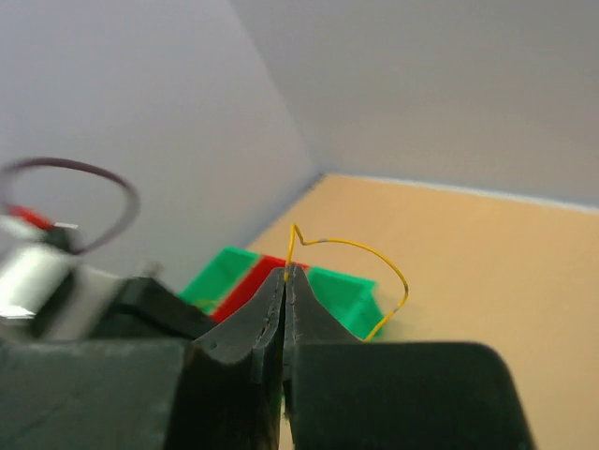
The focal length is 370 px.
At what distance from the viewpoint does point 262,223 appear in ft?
3.02

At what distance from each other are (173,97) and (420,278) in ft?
1.92

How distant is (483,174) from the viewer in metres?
0.63

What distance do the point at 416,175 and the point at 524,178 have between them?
0.22 m

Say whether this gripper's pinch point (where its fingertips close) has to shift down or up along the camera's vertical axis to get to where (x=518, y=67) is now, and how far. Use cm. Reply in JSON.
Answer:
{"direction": "up", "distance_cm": 22.6}

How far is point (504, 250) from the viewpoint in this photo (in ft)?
1.78

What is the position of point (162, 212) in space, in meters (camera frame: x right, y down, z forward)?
(-0.292, -0.032, 0.775)

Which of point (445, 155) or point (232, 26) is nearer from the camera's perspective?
point (445, 155)

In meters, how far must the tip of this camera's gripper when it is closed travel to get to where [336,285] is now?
0.41

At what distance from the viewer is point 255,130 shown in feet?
2.83

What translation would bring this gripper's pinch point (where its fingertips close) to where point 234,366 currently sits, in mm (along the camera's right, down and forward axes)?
(-3, -3, -106)

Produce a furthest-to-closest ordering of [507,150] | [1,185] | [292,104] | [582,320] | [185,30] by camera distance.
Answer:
[292,104] → [185,30] → [1,185] → [507,150] → [582,320]

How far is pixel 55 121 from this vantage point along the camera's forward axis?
0.64 meters

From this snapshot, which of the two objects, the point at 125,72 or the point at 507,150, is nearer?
the point at 507,150

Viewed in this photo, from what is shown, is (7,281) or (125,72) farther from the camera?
(125,72)

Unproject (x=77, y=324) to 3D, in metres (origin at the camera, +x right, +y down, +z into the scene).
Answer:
(-0.133, 0.057, 0.216)

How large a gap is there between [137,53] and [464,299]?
0.71 m

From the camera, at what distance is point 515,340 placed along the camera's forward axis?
432 millimetres

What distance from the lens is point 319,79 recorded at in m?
0.77

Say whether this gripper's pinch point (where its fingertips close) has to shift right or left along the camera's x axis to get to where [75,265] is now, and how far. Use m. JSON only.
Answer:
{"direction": "left", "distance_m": 0.120}

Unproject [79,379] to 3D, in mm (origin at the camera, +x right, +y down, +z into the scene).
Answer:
(-19, 13, 32)

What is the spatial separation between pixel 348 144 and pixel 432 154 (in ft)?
0.73

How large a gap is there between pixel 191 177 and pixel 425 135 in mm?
483

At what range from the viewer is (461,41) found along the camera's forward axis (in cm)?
50.4

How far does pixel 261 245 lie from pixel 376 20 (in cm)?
51.5

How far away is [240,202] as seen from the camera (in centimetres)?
87.5

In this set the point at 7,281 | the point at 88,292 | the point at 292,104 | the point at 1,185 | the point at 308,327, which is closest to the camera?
the point at 308,327
